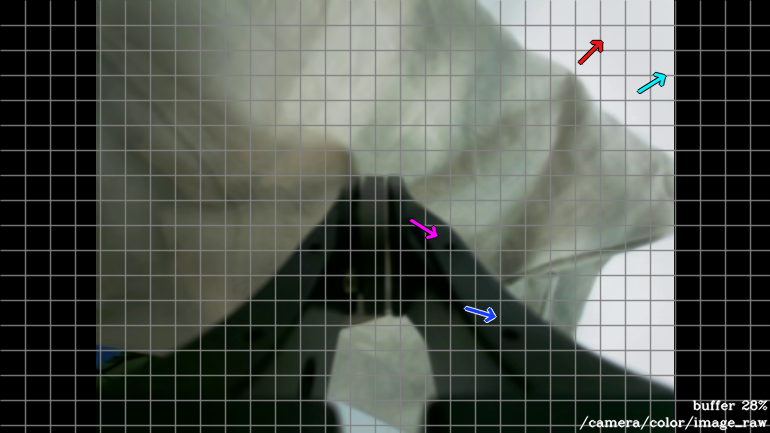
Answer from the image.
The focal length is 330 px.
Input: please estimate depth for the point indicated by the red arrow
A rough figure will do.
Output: Roughly 14 centimetres.
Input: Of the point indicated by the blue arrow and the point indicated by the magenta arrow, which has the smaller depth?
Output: The point indicated by the blue arrow.
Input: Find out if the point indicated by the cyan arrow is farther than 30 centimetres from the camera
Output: No.
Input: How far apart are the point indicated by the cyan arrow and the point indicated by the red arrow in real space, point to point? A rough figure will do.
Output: Roughly 3 centimetres.
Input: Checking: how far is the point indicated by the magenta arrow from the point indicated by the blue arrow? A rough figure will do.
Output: Roughly 3 centimetres.
